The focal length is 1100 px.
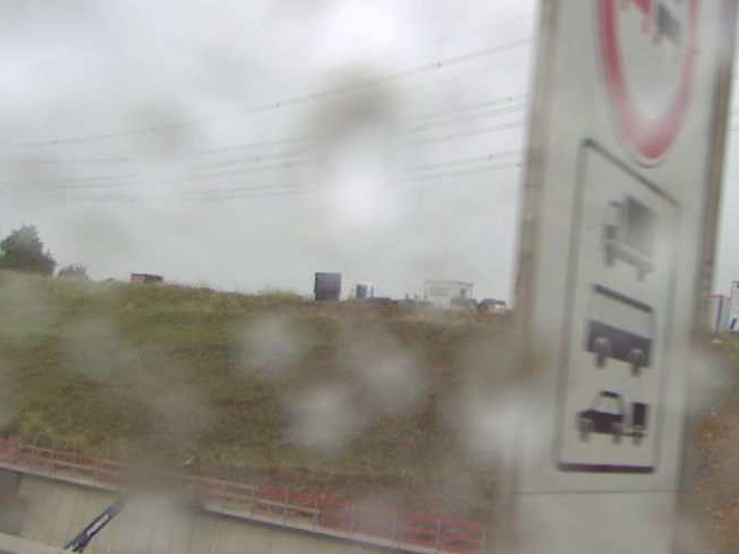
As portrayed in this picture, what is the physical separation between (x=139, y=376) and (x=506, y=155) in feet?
219

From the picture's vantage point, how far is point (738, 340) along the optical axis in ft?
9.87

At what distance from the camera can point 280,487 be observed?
51022 mm

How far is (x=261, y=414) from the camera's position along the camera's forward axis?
58.3 m

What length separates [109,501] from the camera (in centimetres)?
5347

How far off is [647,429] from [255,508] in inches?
1787

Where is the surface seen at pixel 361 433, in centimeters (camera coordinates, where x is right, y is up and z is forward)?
(-40, -736, 5340)

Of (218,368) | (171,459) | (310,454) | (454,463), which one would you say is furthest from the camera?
(218,368)

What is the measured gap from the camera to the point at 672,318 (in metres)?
2.93

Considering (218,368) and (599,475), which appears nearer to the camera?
(599,475)

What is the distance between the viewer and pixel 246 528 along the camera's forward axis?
156 feet

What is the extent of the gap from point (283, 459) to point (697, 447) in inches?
2017

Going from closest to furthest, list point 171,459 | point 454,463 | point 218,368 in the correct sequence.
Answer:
point 454,463 → point 171,459 → point 218,368

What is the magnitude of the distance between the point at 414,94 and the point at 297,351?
61.5 metres

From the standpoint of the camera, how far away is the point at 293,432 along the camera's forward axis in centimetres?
5560

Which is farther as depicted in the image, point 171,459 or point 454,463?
point 171,459

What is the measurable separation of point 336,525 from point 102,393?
27.3 m

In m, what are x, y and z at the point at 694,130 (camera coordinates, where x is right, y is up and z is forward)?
(0.87, 0.37, 3.00)

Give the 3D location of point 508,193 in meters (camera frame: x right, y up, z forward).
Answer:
(0.31, 0.18, 2.50)

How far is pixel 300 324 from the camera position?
67.5 meters

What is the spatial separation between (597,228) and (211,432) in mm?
56952

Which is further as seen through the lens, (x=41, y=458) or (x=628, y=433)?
(x=41, y=458)

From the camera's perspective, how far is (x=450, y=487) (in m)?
46.8
